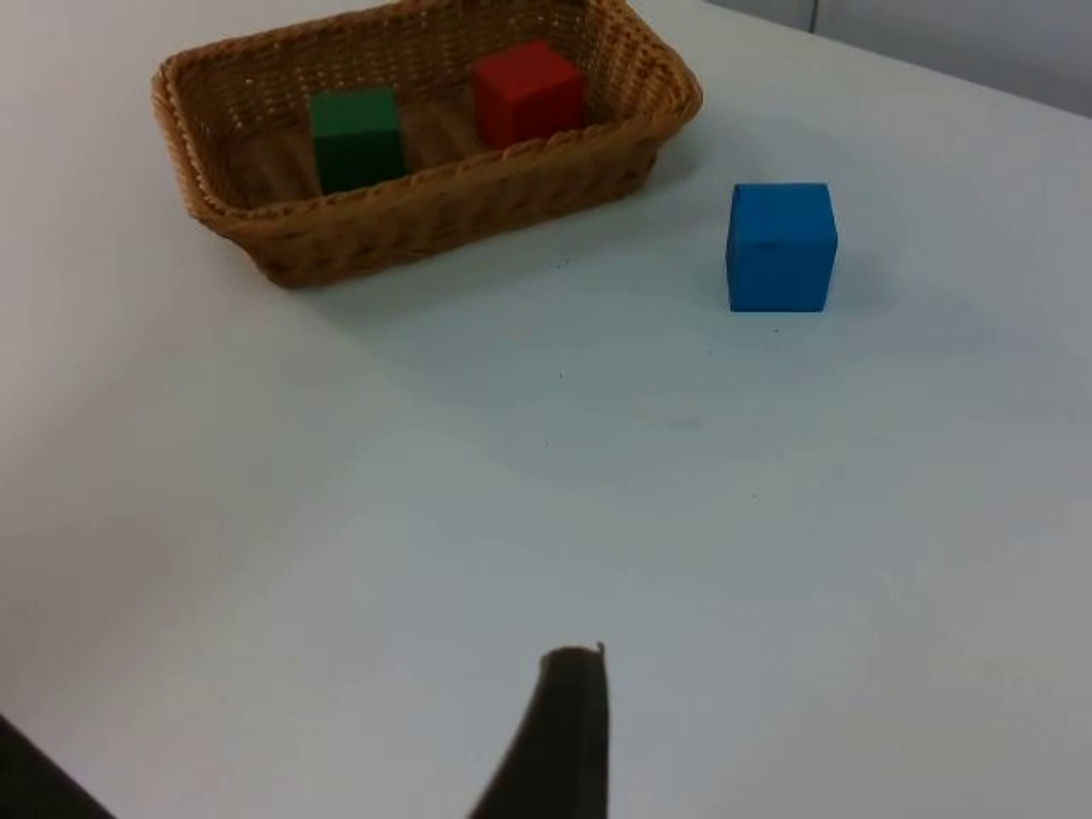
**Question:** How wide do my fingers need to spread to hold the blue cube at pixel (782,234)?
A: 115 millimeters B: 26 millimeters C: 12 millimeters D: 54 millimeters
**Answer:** D

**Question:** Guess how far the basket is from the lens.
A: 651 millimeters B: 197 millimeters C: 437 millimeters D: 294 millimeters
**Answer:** A

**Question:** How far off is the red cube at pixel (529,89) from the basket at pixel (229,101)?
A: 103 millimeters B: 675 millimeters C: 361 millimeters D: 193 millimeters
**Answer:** D

